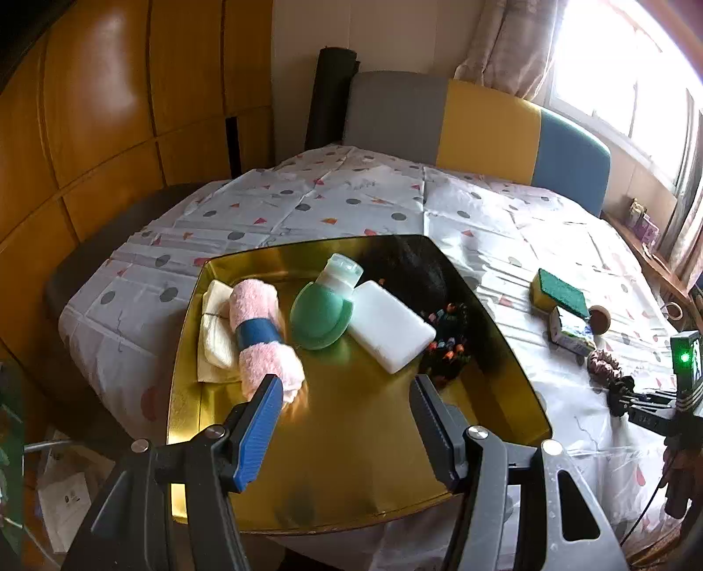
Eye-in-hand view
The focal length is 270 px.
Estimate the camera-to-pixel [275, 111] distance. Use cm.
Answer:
116.4 cm
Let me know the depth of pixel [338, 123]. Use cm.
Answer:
95.1 cm
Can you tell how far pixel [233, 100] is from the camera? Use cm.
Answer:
86.1 cm
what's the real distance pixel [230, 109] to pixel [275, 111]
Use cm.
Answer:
37.6 cm
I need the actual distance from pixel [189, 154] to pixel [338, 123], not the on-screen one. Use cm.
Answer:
61.9 cm
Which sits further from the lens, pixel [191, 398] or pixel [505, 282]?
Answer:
Pixel [505, 282]
